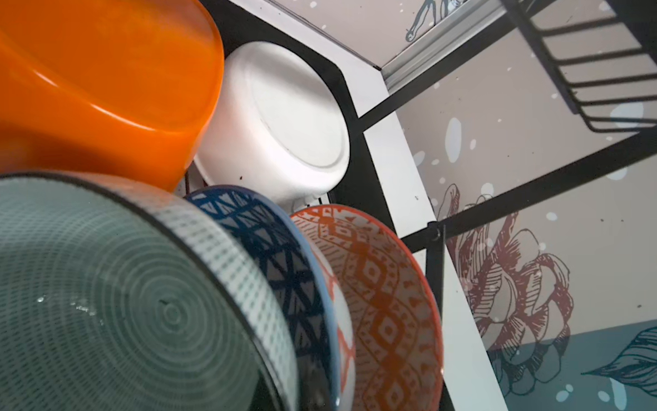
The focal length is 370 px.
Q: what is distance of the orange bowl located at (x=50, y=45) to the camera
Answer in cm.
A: 9.8 cm
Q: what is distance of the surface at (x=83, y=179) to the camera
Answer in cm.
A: 7.5 cm
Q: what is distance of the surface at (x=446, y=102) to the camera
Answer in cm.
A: 61.3 cm
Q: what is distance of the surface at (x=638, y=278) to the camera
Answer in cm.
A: 45.5 cm
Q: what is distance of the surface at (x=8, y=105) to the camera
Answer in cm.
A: 9.7 cm
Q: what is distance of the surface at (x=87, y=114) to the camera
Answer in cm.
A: 10.4 cm
